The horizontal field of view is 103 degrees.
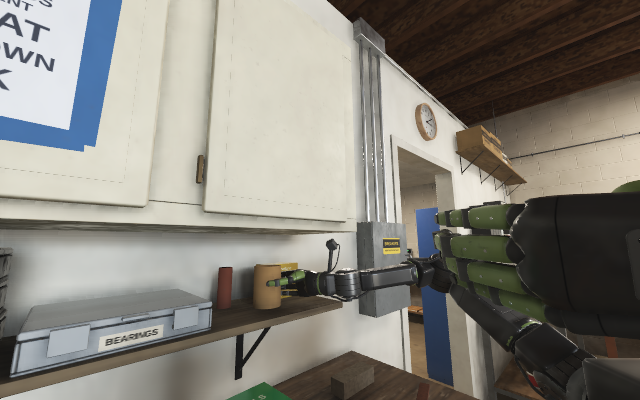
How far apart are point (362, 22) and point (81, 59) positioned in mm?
1510

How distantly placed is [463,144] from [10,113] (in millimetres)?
2832

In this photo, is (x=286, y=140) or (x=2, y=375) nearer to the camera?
(x=2, y=375)

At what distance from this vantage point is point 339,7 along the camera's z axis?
2255mm

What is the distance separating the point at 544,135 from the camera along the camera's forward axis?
3.796 m

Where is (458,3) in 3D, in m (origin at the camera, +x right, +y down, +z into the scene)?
(1.157, -1.641, 2.117)

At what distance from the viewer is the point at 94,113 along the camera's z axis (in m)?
0.374

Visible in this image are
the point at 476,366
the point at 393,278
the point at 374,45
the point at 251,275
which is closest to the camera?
the point at 393,278

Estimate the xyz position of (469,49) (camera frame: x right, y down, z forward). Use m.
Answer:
(1.548, -1.558, 2.624)

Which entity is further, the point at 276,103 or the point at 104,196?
the point at 276,103

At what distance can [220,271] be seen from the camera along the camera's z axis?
2.350 feet

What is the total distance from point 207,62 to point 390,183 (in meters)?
1.262

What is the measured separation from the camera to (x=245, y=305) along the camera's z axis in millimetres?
737

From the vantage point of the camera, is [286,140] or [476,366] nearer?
[286,140]

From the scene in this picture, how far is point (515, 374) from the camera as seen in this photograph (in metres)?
2.314

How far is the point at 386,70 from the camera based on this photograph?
1.735 metres

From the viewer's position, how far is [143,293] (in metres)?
0.627

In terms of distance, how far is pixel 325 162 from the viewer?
70.2 centimetres

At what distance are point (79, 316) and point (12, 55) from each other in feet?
1.300

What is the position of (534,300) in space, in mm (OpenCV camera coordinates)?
(133, 62, 157)

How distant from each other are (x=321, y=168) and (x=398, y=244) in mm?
850

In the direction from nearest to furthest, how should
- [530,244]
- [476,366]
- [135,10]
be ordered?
[530,244] < [135,10] < [476,366]

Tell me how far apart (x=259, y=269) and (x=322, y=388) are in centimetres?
50.1
